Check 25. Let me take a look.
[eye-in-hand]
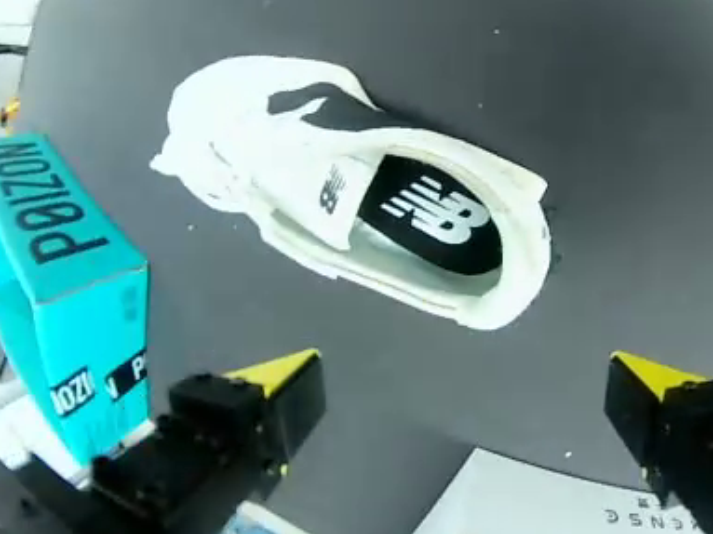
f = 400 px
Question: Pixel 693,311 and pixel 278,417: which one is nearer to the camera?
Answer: Pixel 278,417.

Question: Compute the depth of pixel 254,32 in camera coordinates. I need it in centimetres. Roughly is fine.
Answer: 28cm.

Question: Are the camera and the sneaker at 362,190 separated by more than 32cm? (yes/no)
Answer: No.

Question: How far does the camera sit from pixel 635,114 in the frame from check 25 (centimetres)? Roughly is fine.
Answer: 19cm.

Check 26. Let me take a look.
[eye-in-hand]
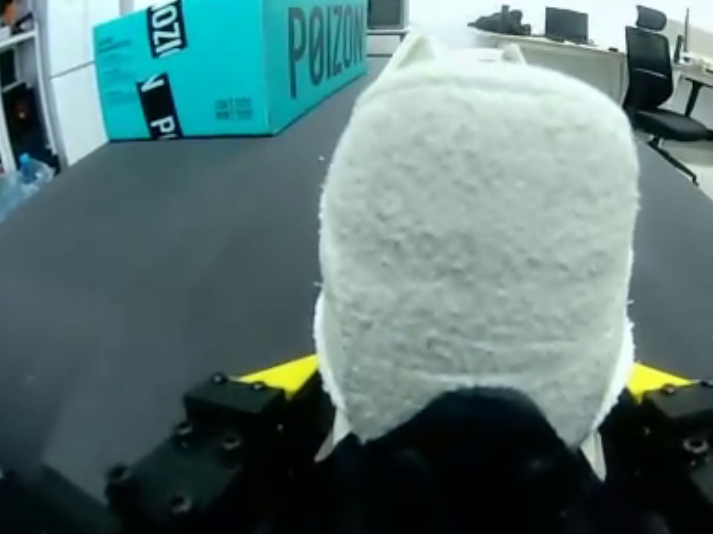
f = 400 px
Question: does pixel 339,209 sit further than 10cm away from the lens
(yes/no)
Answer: No.

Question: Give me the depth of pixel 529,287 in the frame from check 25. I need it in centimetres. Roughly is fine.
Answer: 15cm.

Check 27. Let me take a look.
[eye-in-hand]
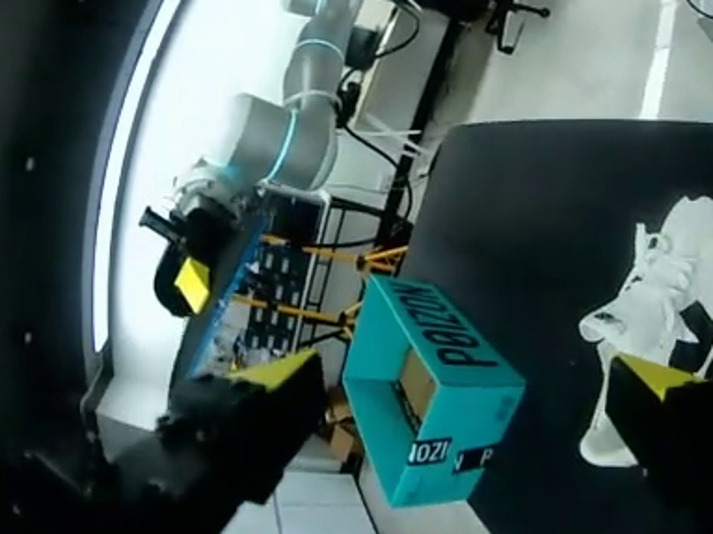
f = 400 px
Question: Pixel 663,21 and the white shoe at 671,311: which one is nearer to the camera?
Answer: The white shoe at 671,311.

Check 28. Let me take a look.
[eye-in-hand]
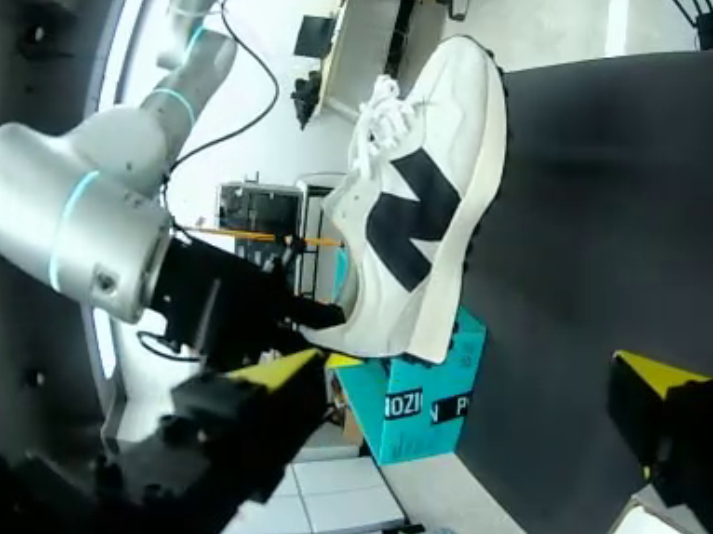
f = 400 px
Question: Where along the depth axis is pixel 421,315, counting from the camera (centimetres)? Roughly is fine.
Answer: 31cm.

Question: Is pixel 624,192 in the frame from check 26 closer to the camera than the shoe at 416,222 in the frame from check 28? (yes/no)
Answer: Yes.

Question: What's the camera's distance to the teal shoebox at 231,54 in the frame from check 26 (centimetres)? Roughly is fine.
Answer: 34cm.

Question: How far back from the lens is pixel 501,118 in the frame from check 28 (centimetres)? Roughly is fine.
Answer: 27cm.

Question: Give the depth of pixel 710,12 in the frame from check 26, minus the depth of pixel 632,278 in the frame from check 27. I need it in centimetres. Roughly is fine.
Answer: 149cm.

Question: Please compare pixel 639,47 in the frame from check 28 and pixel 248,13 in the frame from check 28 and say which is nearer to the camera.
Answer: Pixel 639,47 in the frame from check 28.

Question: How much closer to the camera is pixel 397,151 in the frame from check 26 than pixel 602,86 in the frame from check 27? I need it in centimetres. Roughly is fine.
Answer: 129cm.

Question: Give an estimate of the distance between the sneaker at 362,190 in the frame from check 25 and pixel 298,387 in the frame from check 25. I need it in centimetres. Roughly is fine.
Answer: 12cm.

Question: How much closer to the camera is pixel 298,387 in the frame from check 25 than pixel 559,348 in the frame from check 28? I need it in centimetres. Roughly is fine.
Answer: 35cm.

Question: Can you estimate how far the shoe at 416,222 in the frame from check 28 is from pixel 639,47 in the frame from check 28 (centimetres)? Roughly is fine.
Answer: 135cm.

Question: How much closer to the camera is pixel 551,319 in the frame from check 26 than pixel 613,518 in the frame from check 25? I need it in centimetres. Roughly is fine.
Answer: 17cm.

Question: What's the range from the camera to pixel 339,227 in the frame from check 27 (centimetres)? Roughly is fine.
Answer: 337cm.

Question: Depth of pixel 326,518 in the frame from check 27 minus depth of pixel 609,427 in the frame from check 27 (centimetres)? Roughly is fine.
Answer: 245cm.

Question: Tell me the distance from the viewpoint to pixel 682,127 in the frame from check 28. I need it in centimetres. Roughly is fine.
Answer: 27cm.

